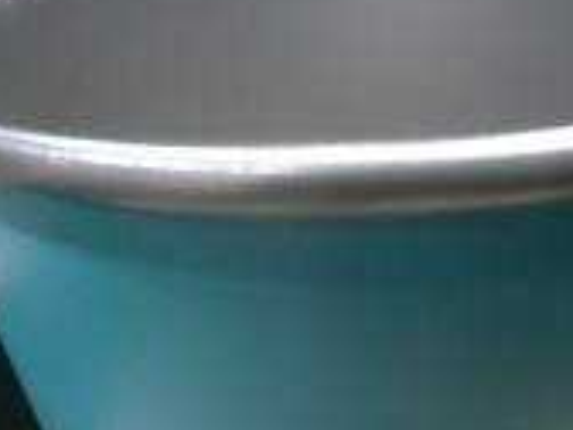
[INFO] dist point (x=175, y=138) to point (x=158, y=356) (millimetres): 64
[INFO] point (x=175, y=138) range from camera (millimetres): 110
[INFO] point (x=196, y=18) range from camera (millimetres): 111
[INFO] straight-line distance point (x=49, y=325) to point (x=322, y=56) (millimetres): 77
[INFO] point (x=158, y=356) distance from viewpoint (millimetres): 49
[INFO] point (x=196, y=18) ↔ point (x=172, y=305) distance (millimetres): 74
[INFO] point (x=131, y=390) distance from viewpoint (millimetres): 53
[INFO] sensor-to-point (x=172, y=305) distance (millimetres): 46
